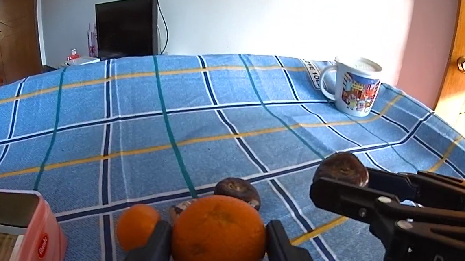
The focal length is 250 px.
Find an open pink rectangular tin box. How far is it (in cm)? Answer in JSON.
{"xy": [40, 231], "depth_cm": 12.3}
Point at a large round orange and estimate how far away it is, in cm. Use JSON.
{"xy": [218, 240], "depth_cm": 10.1}
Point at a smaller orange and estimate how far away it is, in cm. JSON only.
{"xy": [136, 226], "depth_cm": 14.9}
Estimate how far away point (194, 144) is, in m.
0.279
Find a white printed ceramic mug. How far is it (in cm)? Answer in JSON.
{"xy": [355, 90], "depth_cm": 37.2}
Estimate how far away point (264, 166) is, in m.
0.256
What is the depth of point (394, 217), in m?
0.092
